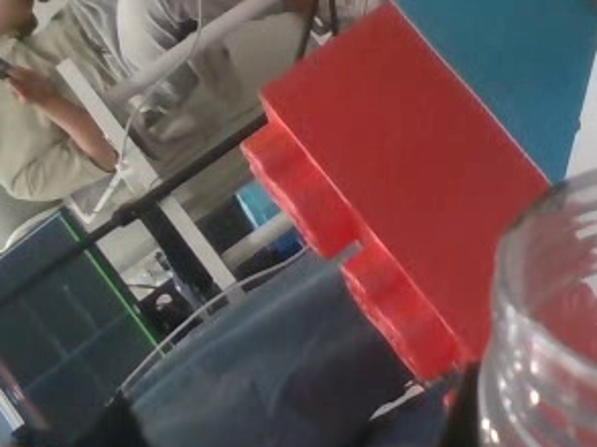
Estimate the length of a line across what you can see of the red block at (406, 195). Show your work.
Actual span ≈ 18.4 cm
Endpoints: (332, 255), (497, 123)
Span in pixels = √((497 − 332)² + (255 − 123)²) = 211 px
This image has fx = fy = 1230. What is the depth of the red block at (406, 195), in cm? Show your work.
Depth = focal length × actual span ÷ span in pixels = 1230 × 18.4 ÷ 211 = 107.3 cm
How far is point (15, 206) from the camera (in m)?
2.966
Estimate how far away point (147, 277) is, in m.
2.584
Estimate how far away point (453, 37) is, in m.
1.074
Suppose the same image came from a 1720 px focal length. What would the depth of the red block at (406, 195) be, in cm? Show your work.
Depth = focal length × actual span ÷ span in pixels = 1720 × 18.4 ÷ 211 = 150.0 cm
